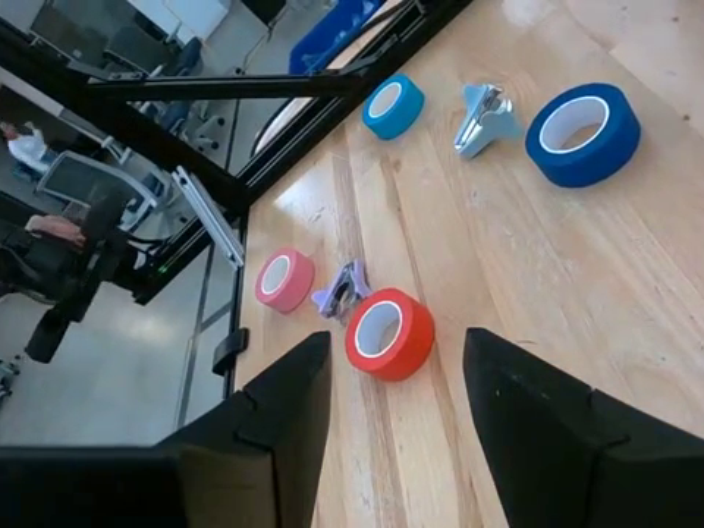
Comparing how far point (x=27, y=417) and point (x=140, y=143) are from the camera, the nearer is point (x=140, y=143).
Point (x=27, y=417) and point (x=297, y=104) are 490.8 cm apart.
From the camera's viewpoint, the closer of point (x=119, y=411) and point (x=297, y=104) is point (x=297, y=104).
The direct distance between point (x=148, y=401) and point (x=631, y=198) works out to 289.1 cm.
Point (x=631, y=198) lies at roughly 26.6 cm from the camera.
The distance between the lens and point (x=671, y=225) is 24.3 cm.
